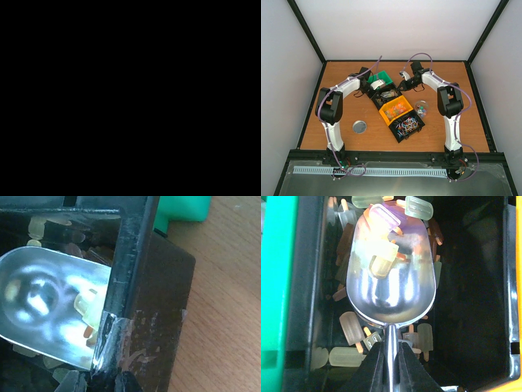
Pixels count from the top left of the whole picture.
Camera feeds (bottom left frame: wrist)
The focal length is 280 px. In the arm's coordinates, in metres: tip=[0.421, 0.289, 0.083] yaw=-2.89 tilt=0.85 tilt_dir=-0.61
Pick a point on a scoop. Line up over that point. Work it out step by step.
Scoop: pixel (43, 304)
Spot straight below the gripper: (143, 375)
Gap right in the image ≈ -0.068 m
Gap up in the image ≈ 0.035 m
Image right, in the arm's axes = (cos(yaw), sin(yaw)) = (cos(-2.89), sin(-2.89)) = (-0.969, -0.249)
Image up, in the arm's axes = (-sin(yaw), cos(yaw)) = (0.249, -0.969)
Move = gap right × image right + gap up × image up = -0.068 × (-0.969, -0.249) + 0.035 × (0.249, -0.969) = (0.075, -0.017) m
Target = tip + move = (0.421, 0.289) + (0.075, -0.017) = (0.496, 0.272) m
Length of the move = √(0.075² + (-0.017)²) = 0.077 m
Lined up before moving (within 0.02 m)? 0.077 ≥ 0.02, so no
